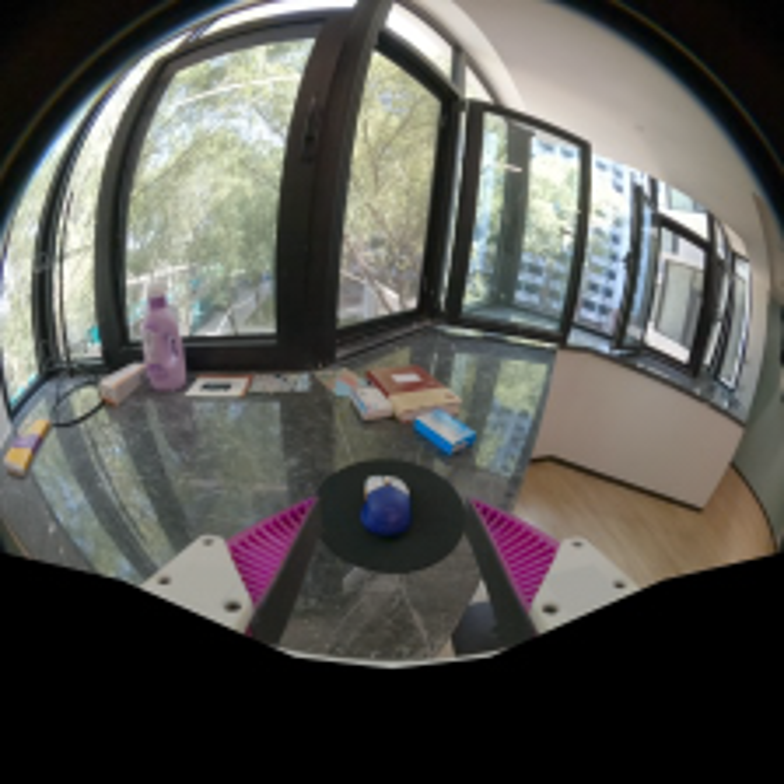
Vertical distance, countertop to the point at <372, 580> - 0 mm
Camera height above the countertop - 340 mm
